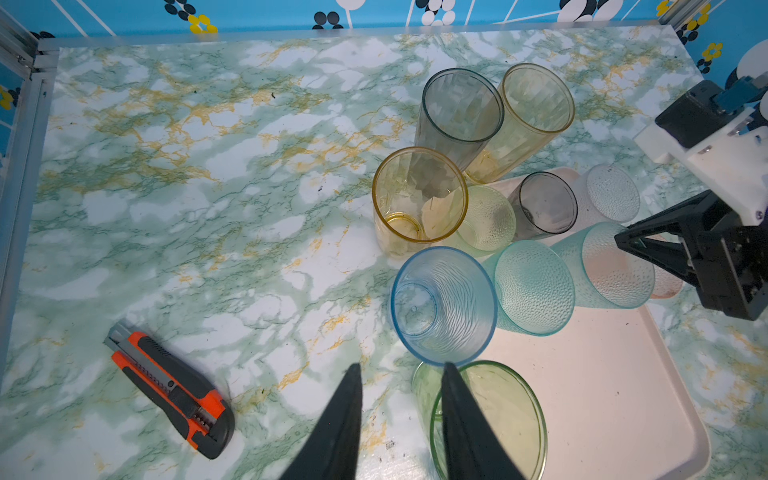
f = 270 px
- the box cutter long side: 164 millimetres
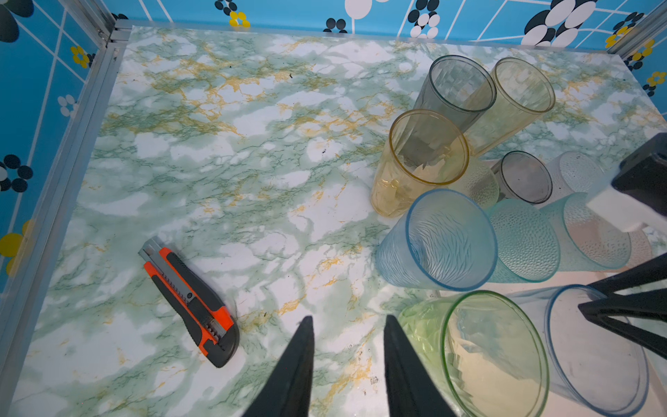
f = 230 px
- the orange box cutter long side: 165 millimetres
